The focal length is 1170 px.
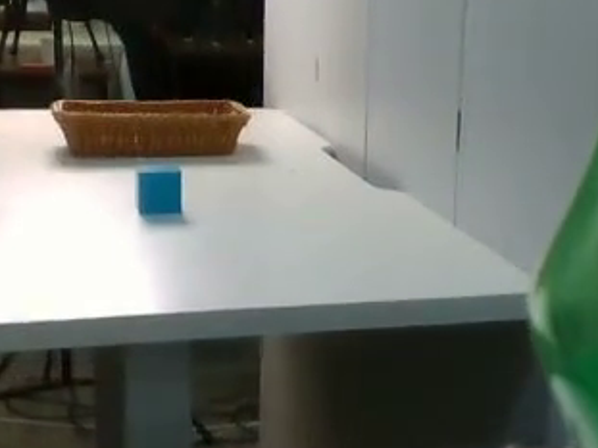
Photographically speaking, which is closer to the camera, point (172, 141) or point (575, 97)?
point (575, 97)

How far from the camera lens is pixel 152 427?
107.3cm

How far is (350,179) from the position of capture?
62.57 inches

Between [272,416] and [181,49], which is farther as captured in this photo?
[181,49]

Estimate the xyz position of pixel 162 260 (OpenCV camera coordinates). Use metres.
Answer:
(-0.132, 0.036, 1.147)

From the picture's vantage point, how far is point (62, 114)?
1702 mm

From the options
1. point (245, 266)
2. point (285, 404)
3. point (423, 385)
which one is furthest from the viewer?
point (285, 404)

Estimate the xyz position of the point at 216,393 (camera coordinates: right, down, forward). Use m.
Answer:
(-0.189, 0.389, 2.706)

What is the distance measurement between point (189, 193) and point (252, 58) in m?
2.735

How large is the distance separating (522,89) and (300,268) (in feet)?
0.907

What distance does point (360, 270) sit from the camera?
1.124m

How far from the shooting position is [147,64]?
167.75 inches

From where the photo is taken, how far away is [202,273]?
3.621 ft

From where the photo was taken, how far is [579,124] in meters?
1.009

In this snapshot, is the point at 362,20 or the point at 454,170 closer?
the point at 454,170

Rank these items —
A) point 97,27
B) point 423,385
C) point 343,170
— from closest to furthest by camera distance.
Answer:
point 423,385 → point 343,170 → point 97,27

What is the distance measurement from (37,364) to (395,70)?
5.041ft

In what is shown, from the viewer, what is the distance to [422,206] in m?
1.433

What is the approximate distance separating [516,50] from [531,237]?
183mm

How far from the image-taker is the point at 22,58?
3464mm

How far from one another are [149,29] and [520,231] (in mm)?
3270

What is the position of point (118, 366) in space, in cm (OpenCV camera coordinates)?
(-16.5, 13.0, 108.7)

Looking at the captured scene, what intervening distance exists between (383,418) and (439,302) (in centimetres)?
43.2
